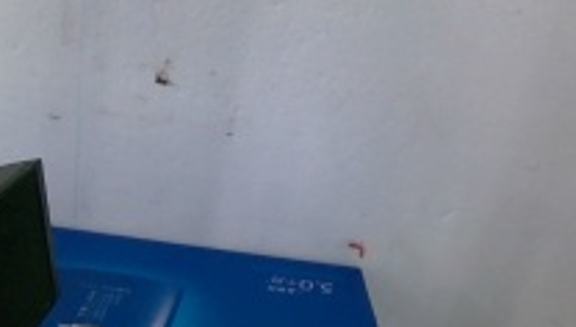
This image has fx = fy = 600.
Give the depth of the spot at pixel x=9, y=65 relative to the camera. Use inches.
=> About 11 in.
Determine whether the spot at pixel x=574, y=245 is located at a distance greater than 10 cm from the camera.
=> Yes.
